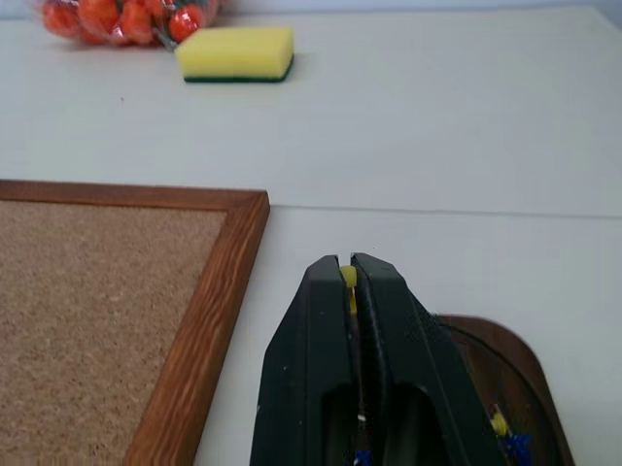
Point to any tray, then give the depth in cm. x=516, y=368, 14.2 cm
